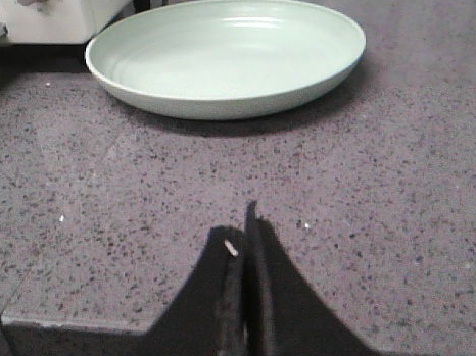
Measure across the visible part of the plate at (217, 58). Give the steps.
Actual size ~ 17.7 cm
Edges: (87, 65), (361, 53)
Size in the image = sqrt((361 - 87)**2 + (65 - 53)**2) = 274 px
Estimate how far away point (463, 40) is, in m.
0.401
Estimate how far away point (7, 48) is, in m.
0.407
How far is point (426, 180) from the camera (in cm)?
24.9
